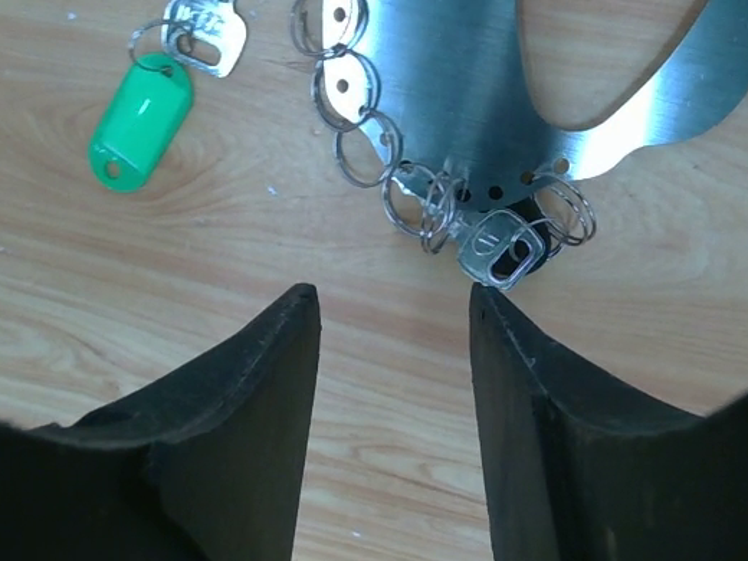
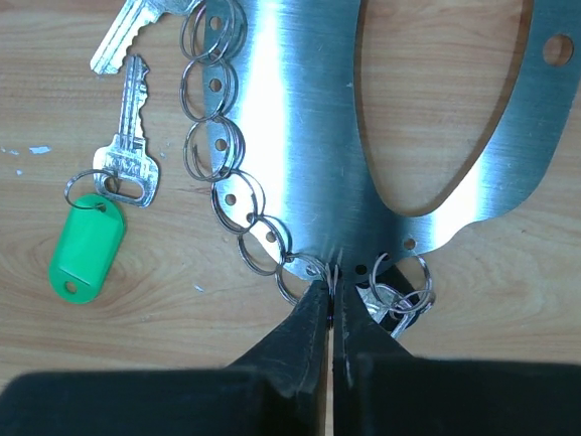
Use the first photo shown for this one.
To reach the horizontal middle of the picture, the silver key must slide right.
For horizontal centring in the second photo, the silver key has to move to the right.
